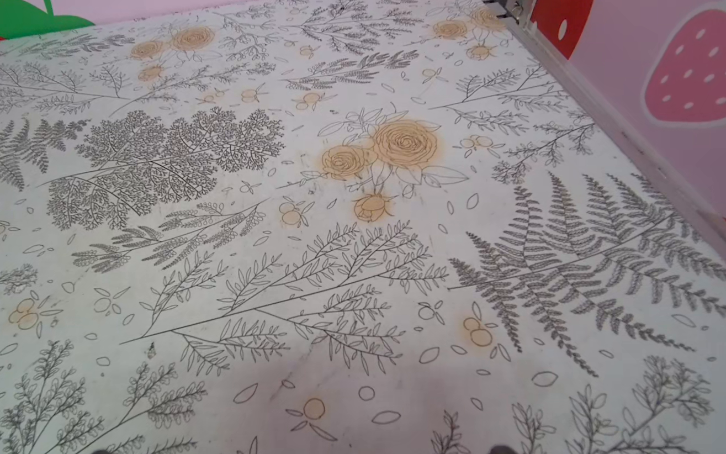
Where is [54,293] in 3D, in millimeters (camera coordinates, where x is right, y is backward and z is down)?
(-152, -157, 30)

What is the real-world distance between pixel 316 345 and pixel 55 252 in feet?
0.489

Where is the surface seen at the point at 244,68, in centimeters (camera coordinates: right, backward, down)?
(-9.3, -28.3, -11.3)

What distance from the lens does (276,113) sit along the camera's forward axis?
250 millimetres

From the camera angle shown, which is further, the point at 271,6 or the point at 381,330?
the point at 271,6

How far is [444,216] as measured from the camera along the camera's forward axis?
0.663ft

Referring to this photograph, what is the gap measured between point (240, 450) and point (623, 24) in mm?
366

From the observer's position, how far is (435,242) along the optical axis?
191 mm

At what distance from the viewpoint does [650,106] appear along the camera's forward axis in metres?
0.301

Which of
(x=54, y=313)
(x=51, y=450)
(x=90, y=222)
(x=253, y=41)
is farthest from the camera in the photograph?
(x=253, y=41)

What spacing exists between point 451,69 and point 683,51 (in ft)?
0.447

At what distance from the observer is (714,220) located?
26.0 centimetres

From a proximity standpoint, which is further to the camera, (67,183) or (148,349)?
(67,183)

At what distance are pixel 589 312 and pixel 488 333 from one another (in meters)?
0.045

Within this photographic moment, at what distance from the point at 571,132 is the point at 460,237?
4.17 inches

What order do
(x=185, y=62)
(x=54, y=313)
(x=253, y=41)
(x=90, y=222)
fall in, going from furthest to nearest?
(x=253, y=41) > (x=185, y=62) > (x=90, y=222) > (x=54, y=313)

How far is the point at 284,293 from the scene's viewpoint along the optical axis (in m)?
0.167

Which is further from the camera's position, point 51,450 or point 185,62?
point 185,62

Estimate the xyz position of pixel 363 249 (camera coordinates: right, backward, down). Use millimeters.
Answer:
(-1, -186, 11)

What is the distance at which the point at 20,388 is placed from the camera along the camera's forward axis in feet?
0.423

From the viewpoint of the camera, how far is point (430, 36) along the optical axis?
316 mm

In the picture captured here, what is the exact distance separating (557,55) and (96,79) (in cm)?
39.6

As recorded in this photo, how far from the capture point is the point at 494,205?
0.684ft
